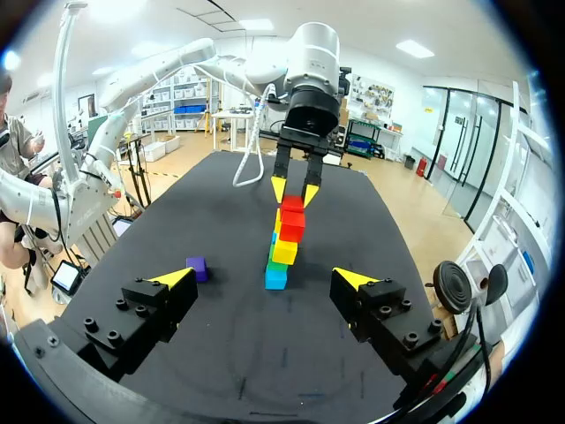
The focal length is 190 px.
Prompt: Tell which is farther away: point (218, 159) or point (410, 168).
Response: Point (410, 168) is farther.

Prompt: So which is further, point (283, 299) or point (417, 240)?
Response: Point (417, 240), it's more distant.

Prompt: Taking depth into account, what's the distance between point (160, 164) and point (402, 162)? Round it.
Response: My estimate is 5.4 m.

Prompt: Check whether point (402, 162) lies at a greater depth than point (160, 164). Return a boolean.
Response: True

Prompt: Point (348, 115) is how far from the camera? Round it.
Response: About 3.4 m.

